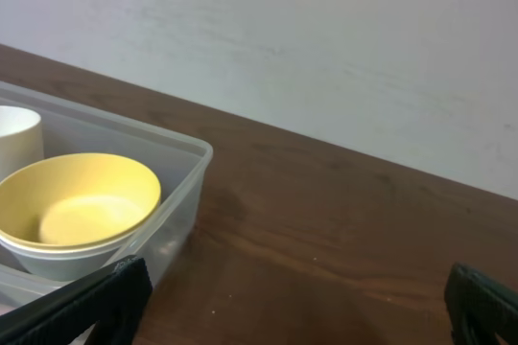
What side-to-side motion aligns the claw with the yellow bowl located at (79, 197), in centimetres? A rough figure will do. Return JSON. Count right as positive.
Answer: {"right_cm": -20}
How far away does the yellow bowl sit from the point where this was shot, in centimetres? A rough figure will do. Return JSON.
Answer: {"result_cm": 28}
